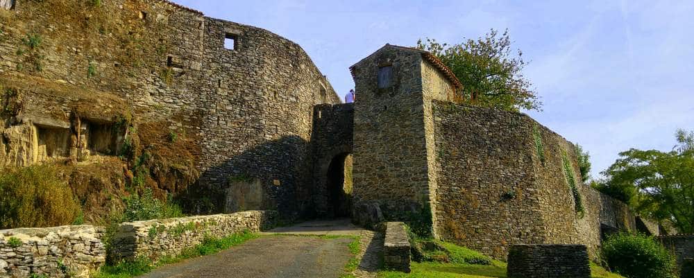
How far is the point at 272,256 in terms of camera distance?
36.3 feet

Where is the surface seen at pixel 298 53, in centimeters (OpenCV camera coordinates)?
(-246, -430, 2289)

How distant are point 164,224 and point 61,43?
1029 centimetres

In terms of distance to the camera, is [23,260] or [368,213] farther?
[368,213]

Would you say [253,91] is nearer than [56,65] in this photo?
No

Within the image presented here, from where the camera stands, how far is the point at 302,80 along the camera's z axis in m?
23.0

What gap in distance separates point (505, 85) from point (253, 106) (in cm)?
1990

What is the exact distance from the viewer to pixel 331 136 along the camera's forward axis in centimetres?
2353

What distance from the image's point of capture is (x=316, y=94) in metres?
24.7

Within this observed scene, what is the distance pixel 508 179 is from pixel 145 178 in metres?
14.6

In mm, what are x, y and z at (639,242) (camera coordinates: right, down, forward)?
(13354, 4752, 20766)

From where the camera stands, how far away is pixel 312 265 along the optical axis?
10266mm

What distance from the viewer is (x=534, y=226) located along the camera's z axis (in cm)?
1950

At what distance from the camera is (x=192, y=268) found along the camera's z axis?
31.7 ft

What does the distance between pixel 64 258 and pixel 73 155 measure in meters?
8.22

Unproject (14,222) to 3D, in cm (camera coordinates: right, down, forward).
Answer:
(-779, 195, 1067)

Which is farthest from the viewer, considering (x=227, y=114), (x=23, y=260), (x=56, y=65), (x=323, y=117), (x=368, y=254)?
(x=323, y=117)

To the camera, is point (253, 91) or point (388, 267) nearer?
point (388, 267)

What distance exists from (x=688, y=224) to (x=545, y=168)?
2073 cm

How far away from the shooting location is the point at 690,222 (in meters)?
33.7

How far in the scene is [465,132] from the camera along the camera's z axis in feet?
63.4

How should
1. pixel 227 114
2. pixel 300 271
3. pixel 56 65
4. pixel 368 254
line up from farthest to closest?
1. pixel 227 114
2. pixel 56 65
3. pixel 368 254
4. pixel 300 271

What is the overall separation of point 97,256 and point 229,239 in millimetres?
4485
